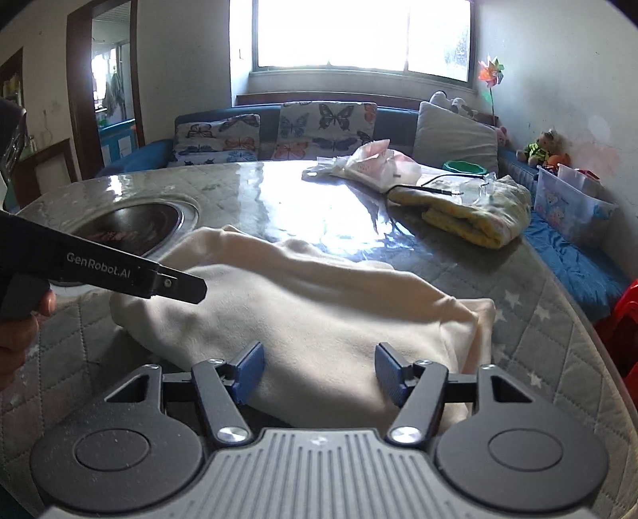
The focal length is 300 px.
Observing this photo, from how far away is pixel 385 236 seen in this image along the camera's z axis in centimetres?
34.3

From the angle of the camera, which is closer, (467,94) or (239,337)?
(239,337)

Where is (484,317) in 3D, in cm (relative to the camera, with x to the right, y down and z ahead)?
(12.7, 3.2, 20.0)

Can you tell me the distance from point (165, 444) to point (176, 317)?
0.159 m

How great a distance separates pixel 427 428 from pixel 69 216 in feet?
2.174

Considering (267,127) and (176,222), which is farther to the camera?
(267,127)

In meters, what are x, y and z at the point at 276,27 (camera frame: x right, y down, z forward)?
(-0.390, -2.274, 1.978)

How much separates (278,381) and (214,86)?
2.226 metres

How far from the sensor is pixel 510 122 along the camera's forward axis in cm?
167.4

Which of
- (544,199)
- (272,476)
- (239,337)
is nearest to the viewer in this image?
(272,476)

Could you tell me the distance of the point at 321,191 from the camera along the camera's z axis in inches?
18.11

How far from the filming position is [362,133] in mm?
1683

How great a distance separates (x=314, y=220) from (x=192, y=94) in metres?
2.055

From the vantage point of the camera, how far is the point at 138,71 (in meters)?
1.555

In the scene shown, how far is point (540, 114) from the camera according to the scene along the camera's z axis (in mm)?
1313

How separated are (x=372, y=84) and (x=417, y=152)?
1.001 meters

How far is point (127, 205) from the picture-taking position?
0.448 meters

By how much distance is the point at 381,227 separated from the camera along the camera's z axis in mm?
361

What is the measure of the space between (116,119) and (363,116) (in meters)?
3.525

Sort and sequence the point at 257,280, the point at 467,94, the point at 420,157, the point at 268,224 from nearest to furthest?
the point at 257,280
the point at 268,224
the point at 420,157
the point at 467,94

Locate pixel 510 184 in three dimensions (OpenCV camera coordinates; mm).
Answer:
(323, -154, 404)

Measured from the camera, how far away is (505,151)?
1640mm

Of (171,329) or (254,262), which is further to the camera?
(254,262)
